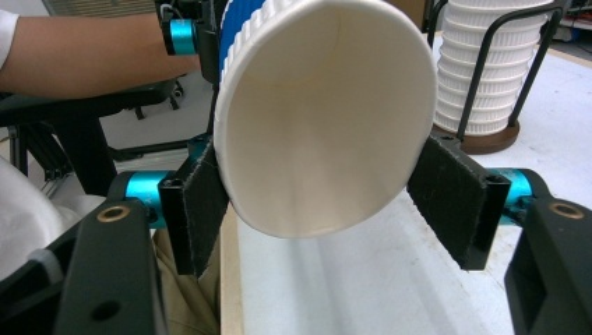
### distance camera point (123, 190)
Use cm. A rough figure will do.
8cm

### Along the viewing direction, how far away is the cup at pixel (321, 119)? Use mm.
144mm

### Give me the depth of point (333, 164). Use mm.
137mm

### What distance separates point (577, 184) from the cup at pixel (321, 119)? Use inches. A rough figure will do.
10in

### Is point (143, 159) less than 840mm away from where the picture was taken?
nope

